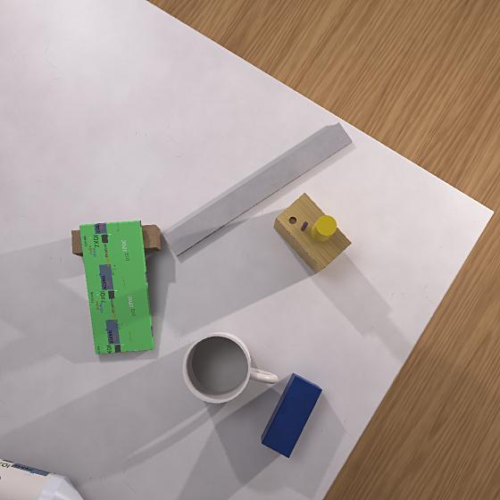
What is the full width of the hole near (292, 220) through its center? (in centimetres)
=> 1.0
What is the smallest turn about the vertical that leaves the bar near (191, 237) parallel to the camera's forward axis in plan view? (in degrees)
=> 56
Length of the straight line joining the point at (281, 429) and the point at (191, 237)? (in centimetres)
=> 27.9
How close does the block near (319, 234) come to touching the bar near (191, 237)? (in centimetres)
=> 3.2
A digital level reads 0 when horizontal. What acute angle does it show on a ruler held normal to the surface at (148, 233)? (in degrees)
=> 90
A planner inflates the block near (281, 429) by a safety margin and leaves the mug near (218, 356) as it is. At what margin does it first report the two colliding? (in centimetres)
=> 1.8
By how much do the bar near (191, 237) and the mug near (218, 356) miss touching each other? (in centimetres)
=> 11.5
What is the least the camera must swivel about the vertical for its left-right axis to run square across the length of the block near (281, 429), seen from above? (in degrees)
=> 27
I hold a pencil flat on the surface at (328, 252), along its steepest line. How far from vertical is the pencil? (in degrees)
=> 90
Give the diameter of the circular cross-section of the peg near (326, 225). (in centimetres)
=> 2.4
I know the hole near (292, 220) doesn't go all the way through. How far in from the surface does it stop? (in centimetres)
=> 1.3
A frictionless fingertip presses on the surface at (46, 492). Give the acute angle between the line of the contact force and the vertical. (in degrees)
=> 39
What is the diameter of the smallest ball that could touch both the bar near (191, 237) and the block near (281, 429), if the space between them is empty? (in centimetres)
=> 21.9
